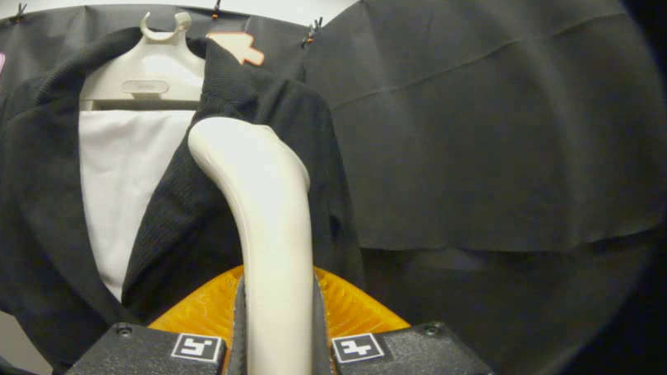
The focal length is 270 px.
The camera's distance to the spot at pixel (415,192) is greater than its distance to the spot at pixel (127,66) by 325 millimeters.
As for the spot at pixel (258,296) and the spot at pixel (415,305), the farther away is the spot at pixel (415,305).
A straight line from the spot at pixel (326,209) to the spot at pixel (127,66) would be 260 millimeters long.
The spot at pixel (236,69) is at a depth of 202 millimeters.
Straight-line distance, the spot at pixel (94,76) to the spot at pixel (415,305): 649 millimeters.
